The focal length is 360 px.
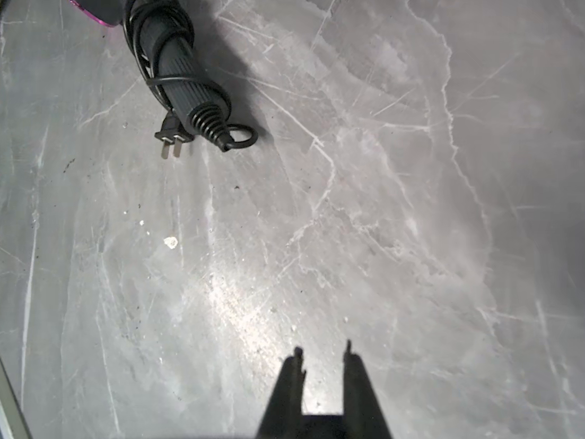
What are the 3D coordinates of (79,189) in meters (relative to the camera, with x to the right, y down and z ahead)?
(-0.202, -0.029, 0.350)

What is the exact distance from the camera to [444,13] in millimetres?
225

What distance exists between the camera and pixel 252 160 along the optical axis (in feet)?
0.897

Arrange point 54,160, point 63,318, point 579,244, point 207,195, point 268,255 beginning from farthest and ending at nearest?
point 54,160 > point 63,318 > point 207,195 > point 268,255 > point 579,244

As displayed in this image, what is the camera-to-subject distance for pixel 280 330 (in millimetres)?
248

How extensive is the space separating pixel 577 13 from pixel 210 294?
0.295 metres

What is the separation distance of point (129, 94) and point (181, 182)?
0.371 feet

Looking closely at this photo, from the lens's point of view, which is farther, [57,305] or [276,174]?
[57,305]

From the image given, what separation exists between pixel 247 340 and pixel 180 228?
0.326 ft

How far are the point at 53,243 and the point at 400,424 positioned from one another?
33.0 centimetres

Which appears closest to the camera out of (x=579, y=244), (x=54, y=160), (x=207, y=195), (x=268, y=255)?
(x=579, y=244)

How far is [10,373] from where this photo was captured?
351 millimetres

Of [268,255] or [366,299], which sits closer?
[366,299]

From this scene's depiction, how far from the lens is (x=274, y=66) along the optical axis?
0.904ft

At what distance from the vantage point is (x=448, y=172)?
21.4 cm

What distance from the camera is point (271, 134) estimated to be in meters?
0.269

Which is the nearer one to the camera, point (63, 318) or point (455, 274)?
point (455, 274)

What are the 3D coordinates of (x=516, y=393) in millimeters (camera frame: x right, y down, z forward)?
(117, 83, 190)

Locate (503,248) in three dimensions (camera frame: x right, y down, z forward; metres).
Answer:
(0.119, 0.014, 0.198)

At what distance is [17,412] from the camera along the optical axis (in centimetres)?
34.1

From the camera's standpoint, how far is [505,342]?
194 millimetres

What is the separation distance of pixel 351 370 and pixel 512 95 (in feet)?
0.637

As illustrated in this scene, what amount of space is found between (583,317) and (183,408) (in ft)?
0.830
